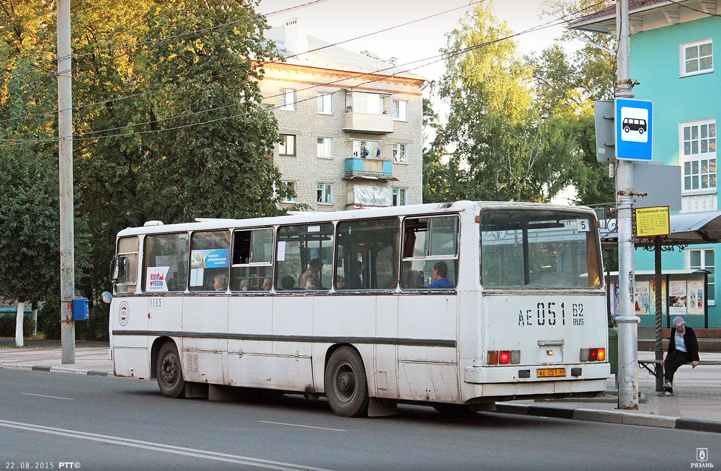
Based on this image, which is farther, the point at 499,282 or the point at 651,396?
the point at 651,396

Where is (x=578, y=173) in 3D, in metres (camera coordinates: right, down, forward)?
(12.87, -3.68, 58.53)

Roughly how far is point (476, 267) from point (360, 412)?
3.03m

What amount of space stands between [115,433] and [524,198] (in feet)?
167

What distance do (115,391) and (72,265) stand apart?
29.0 feet

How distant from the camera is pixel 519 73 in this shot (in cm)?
5994

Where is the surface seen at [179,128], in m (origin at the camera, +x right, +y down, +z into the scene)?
(-7.03, -4.15, 38.50)

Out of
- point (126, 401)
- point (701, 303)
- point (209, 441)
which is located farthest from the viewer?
point (701, 303)

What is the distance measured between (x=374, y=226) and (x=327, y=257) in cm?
112

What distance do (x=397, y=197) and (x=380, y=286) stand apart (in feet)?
165

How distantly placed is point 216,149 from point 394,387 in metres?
25.5

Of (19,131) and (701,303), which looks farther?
(19,131)

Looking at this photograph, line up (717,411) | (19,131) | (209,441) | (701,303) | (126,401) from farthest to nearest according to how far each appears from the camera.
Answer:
(19,131) > (701,303) > (126,401) > (717,411) > (209,441)

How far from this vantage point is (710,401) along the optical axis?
15.9 m

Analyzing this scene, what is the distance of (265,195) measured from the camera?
1534 inches

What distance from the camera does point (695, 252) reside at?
35.2 metres

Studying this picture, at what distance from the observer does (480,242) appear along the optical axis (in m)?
12.9

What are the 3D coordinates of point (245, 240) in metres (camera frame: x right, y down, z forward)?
(-1.95, 0.09, 16.75)

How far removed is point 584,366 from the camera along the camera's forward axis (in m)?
13.6

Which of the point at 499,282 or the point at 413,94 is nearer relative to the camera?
the point at 499,282

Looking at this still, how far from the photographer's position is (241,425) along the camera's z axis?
13219 mm

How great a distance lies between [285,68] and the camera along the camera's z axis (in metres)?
60.1

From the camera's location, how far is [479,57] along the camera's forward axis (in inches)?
2327
